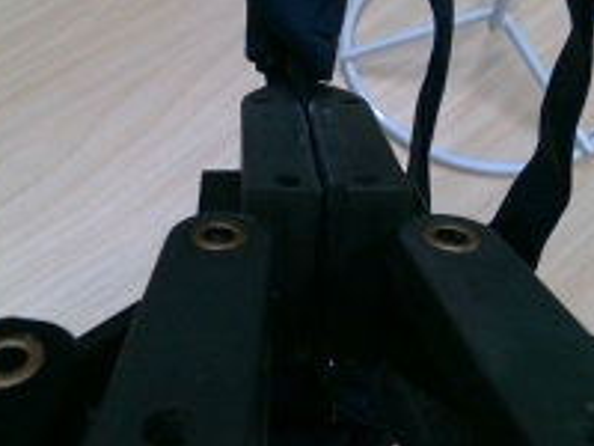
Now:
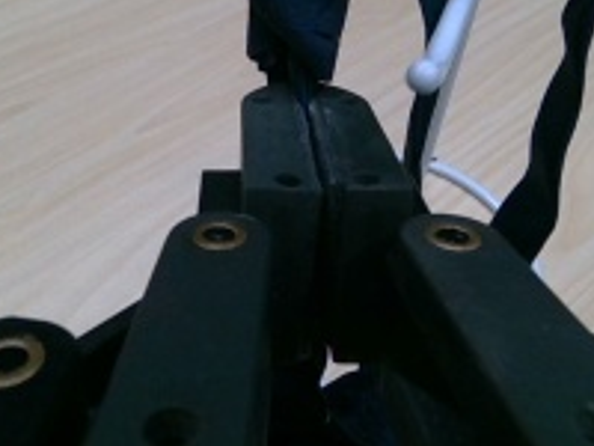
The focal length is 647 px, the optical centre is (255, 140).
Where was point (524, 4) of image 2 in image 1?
out of view
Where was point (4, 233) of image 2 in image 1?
[121, 22]
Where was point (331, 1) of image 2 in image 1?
on the gripper
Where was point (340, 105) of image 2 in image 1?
on the gripper
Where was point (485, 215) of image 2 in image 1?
hidden
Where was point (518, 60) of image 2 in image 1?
out of view
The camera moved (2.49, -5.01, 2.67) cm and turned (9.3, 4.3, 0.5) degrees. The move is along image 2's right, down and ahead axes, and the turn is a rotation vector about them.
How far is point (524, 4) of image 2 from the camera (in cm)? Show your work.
Same point in image 1: out of view, so can't triangulate
Depth ~ 43.8 cm
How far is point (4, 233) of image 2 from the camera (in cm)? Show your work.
Same point in image 1: (121, 22)
Lens distortion: small
With the camera's turn undone = (121, 22) rotated by (-9.3, -4.3, -0.5) degrees = (71, 129)
Shift in y = 129 - 233 = -104 px
Pixels from centre = 129 - 140 = -11 px
Depth = (focal length * move down - pixels from centre * move ahead) / shift = (647 * (-5.01) - (-11) * 2.67) / (-104) = (-3241.47 - (-29.37)) / (-104) = -3212.1 / (-104) = 30.9 cm
